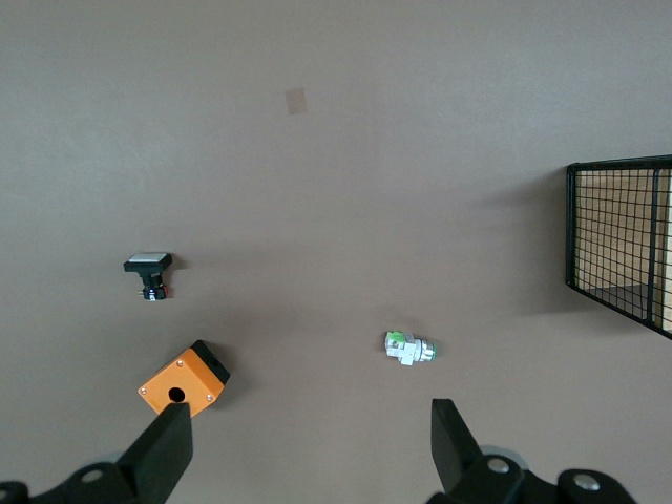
Looking at the image, how far left or right of the fingertips is the black square-faced button at 148,273? Roughly is fine. Answer: 24 centimetres left
After going 45 centimetres forward, am I still short of the orange box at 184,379? (yes/no) Answer: No
Find how much the black square-faced button at 148,273 is above or below the end effector axis, per the wrist camera. Roughly is fine. Answer: 1 centimetre up
Given the gripper's current pointing direction, how far ahead of the fingertips is the white-and-green button at 411,348? Roughly is fine. Answer: 36 centimetres
In this picture, the orange box is left of the gripper or right? Answer: Left
find the forward offset of the black square-faced button at 148,273 from the fingertips along the gripper's pointing direction
Roughly is fine. Answer: 36 centimetres
